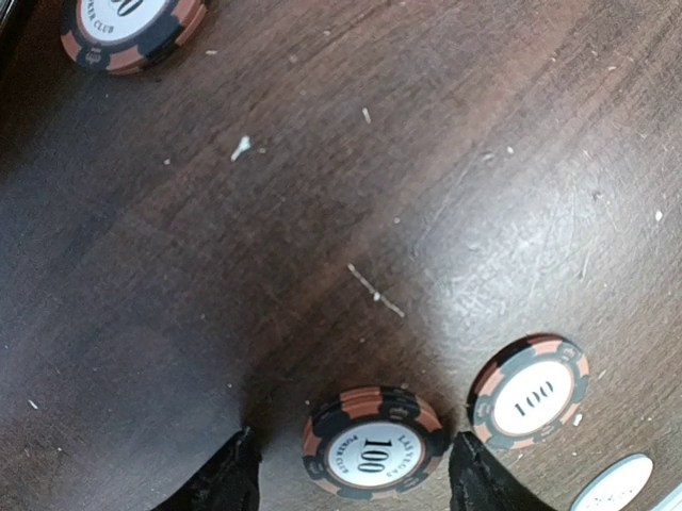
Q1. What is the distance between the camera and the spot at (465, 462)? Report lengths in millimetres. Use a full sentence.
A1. Looking through the camera, the spot at (465, 462) is about 80 mm away.

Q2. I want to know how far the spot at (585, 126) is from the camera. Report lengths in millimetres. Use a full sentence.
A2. The spot at (585, 126) lies at roughly 72 mm from the camera.

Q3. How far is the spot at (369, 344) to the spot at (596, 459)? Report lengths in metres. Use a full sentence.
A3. The straight-line distance between the spot at (369, 344) and the spot at (596, 459) is 0.115 m.

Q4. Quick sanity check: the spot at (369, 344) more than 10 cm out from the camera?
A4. No

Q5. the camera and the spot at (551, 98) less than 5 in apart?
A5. Yes

